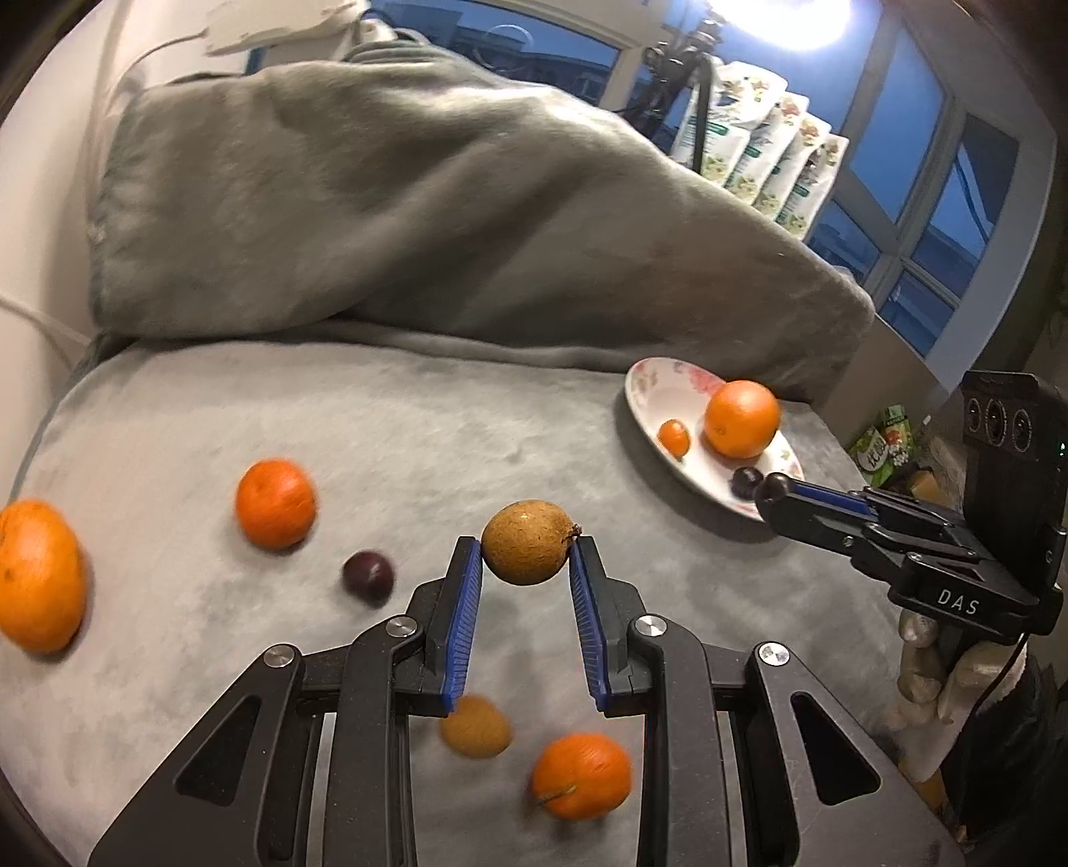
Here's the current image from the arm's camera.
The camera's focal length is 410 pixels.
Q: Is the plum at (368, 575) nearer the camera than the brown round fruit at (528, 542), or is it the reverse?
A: The brown round fruit
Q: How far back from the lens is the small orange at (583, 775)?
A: 10.6cm
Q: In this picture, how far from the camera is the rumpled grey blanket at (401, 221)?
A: 21.5cm
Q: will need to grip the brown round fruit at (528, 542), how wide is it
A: 2.9cm
